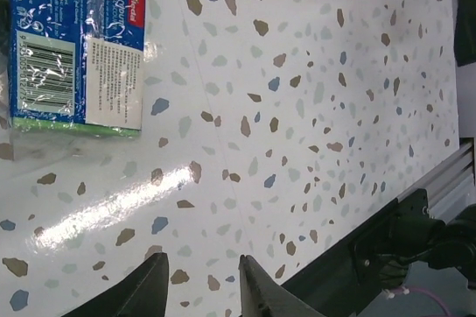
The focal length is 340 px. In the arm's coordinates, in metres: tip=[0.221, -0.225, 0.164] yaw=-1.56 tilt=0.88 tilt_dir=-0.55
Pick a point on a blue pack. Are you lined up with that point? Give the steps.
Blue pack: at (77, 38)
Spot straight below the gripper: (105, 212)
Gap right in the image ≈ -0.031 m
Gap up in the image ≈ 0.110 m
Image right, in the arm's axes = (cos(yaw), sin(yaw)) = (cos(-1.56), sin(-1.56)) = (0.011, -1.000)
Image up, in the arm's axes = (-sin(yaw), cos(yaw)) = (1.000, 0.011)
Move = gap right * image right + gap up * image up = -0.031 * (0.011, -1.000) + 0.110 * (1.000, 0.011) = (0.110, 0.032) m
Goal = tip + move = (0.221, -0.225) + (0.110, 0.032) = (0.331, -0.193) m
Length of the move = sqrt(0.110^2 + 0.032^2) = 0.115 m
Lined up (within 0.02 m)? 0.115 >= 0.02, so no
